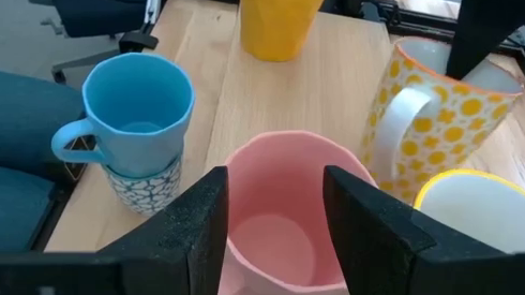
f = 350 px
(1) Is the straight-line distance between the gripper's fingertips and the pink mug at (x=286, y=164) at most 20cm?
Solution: Yes.
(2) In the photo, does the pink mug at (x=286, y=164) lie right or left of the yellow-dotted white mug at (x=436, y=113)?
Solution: left
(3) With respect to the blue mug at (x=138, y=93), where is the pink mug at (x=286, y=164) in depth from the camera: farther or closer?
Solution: closer
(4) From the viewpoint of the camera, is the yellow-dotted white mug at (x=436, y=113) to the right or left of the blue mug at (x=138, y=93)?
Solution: right
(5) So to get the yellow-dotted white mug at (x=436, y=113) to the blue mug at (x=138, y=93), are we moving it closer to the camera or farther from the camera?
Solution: farther
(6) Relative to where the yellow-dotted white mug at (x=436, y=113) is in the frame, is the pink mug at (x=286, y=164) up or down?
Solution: down
